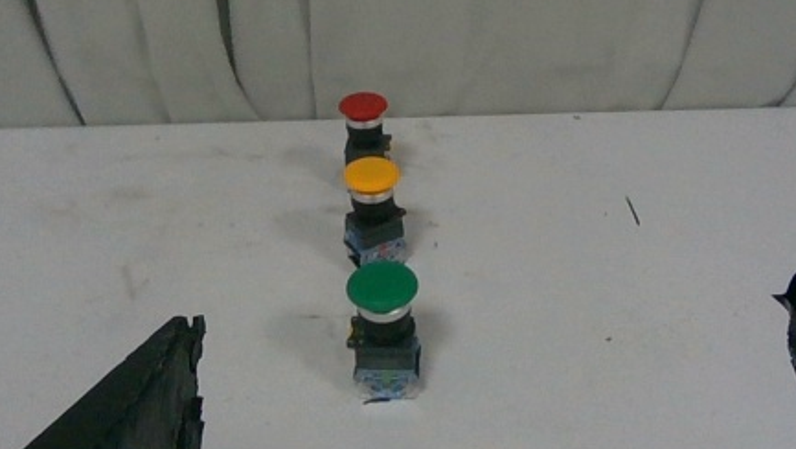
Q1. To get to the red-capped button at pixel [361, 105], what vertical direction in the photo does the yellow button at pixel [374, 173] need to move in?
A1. Up.

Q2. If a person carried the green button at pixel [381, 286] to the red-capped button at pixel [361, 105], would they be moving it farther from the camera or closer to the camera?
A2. Farther.

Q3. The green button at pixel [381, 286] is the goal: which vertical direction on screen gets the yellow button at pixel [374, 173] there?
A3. Down.

